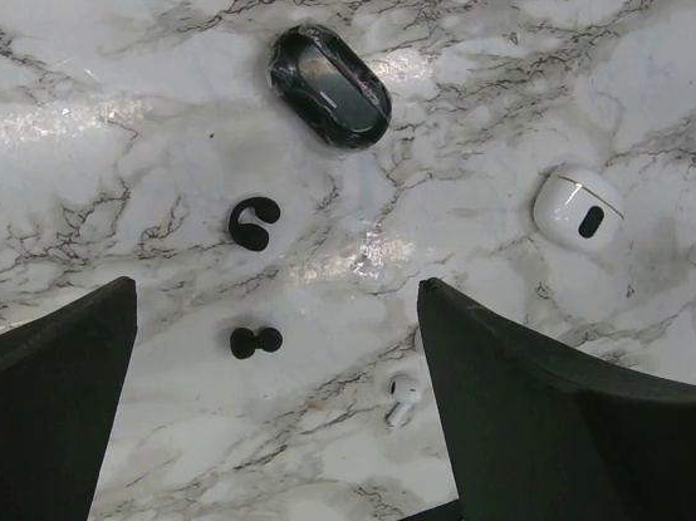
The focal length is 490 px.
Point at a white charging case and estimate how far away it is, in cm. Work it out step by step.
Location: (578, 212)
Edge pixels: (541, 190), (619, 228)
Apparent span = sqrt((619 - 541)^2 + (228 - 190)^2) = 87 px
Actual span ≈ 5.1 cm
Distance from the camera = focal length * actual span / apparent span = 490 * 5.1 / 87 = 28.7 cm
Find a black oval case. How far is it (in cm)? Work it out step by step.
Location: (318, 75)
Edge pixels: (280, 36), (379, 138)
Apparent span = sqrt((379 - 280)^2 + (138 - 36)^2) = 142 px
Actual span ≈ 6.5 cm
Distance from the camera = focal length * actual span / apparent span = 490 * 6.5 / 142 = 22.4 cm
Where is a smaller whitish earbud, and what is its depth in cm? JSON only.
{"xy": [405, 389], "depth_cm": 28.2}
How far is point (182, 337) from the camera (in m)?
0.25
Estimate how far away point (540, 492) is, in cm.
7.4
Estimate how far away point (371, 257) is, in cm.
26.8
